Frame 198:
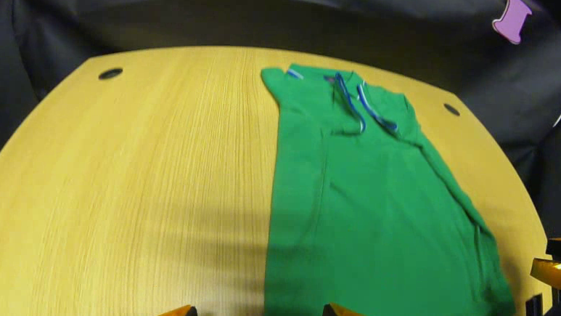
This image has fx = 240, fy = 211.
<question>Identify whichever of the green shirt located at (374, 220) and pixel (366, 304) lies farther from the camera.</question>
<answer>green shirt located at (374, 220)</answer>
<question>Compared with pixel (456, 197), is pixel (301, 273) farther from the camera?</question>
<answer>Nope.</answer>
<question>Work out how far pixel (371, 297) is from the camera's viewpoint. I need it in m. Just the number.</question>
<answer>0.151</answer>
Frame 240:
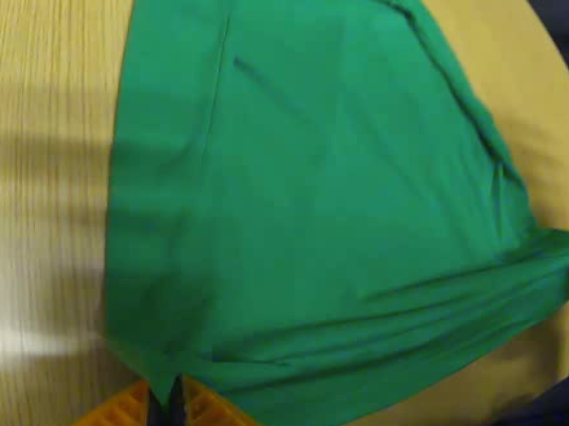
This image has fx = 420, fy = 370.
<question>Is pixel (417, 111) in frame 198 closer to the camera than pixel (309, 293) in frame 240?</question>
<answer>Nope.</answer>
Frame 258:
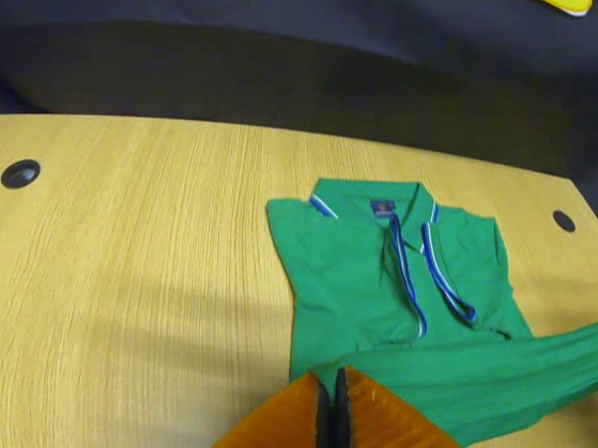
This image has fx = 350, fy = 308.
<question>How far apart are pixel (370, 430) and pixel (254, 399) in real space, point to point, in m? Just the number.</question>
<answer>0.159</answer>
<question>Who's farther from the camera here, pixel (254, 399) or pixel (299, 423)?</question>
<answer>pixel (254, 399)</answer>
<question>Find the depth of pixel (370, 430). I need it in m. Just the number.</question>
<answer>0.090</answer>
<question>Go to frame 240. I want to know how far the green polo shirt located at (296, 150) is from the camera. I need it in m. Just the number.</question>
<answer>0.255</answer>
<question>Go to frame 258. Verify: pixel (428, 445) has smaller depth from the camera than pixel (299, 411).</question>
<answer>Yep.</answer>
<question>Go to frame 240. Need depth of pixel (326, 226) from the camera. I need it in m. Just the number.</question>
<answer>0.252</answer>
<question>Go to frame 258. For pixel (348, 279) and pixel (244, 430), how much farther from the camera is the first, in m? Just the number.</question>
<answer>0.195</answer>
